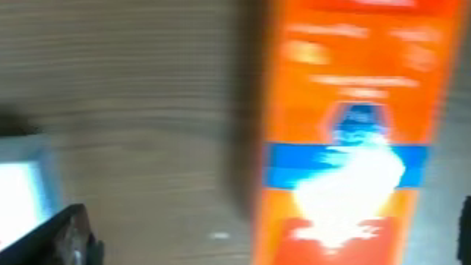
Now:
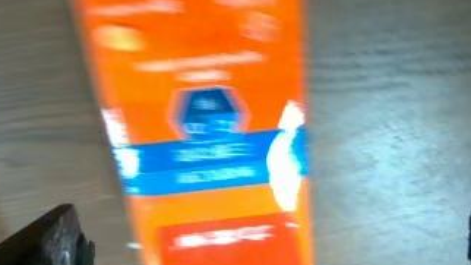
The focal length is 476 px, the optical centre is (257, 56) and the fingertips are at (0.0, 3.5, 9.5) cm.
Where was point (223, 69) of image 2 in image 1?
[382, 89]
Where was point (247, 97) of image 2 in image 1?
[395, 115]
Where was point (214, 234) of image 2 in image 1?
[326, 230]
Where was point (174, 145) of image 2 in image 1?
[318, 148]
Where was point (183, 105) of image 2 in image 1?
[338, 115]
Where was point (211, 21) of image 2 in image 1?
[384, 49]
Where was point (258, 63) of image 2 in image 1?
[411, 88]
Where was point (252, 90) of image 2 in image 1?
[400, 109]
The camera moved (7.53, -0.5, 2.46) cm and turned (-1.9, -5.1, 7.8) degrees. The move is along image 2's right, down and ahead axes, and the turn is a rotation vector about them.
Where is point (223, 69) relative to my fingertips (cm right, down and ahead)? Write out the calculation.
Same point in image 1: (382, 89)
Lens distortion: small
With the camera's turn undone = (382, 89) rotated by (1.9, 5.1, -7.8) degrees = (431, 53)
Shift in x = 431 - 223 = 208 px
Pixels from centre = 431 - 257 = 174 px
Depth = (focal length · move right - pixels from centre · move ahead) / shift = (476 · 7.53 - 174 · 2.46) / 208 = (3584.28 - 428.04) / 208 = 3156.24 / 208 = 15.2 cm
Right of the camera = (x - centre x) · depth / focal length = (223 - 257) · 15.2 / 476 = -1.1 cm
Down from the camera = (y - centre y) · depth / focal length = (69 - 56) · 15.2 / 476 = 0.4 cm
Offset = (right, down, depth) - fingertips = (-1.1, 0.4, 15.2) - (0.0, 3.5, 9.5) = (-1.1, -3.1, 5.7) cm
Between the fingers? no
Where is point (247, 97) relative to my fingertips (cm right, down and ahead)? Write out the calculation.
Same point in image 1: (395, 115)
Lens distortion: small
With the camera's turn undone = (395, 115) rotated by (1.9, 5.1, -7.8) degrees = (448, 78)
Shift in x = 448 - 247 = 201 px
Pixels from centre = 448 - 257 = 191 px
Depth = (focal length · move right - pixels from centre · move ahead) / shift = (476 · 7.53 - 191 · 2.46) / 201 = (3584.28 - 469.86) / 201 = 3114.42 / 201 = 15.5 cm
Right of the camera = (x - centre x) · depth / focal length = (247 - 257) · 15.5 / 476 = -0.3 cm
Down from the camera = (y - centre y) · depth / focal length = (97 - 56) · 15.5 / 476 = 1.3 cm
Offset = (right, down, depth) - fingertips = (-0.3, 1.3, 15.5) - (0.0, 3.5, 9.5) = (-0.3, -2.2, 6.0) cm
Between the fingers? no
